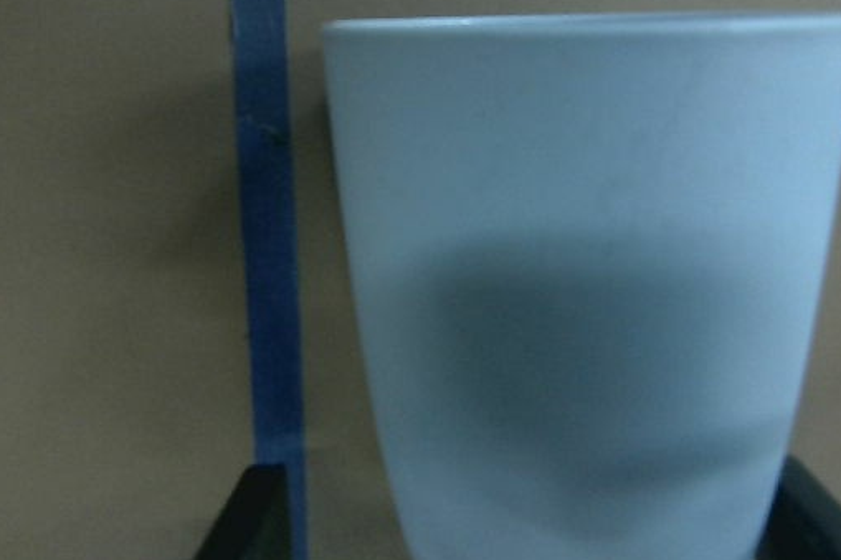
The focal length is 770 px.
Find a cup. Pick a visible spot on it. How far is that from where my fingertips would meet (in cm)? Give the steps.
Where the fingertips would meet: pixel (516, 478), depth ~ 16.0 cm
Cup: pixel (590, 200), depth ~ 12.3 cm
Ahead = object depth - fingertip depth = 12.3 - 16.0 = -3.7 cm
Right of the fingertips ~ 0.9 cm
Down from the fingertips ~ -5.8 cm
Total distance = sqrt(ahead**2 + right**2 + down**2) = sqrt((-3.7)**2 + 0.9**2 + (-5.8)**2) = 6.9 cm
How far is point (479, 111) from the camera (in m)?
0.122
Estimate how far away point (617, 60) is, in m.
0.120
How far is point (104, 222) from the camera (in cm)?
14.5
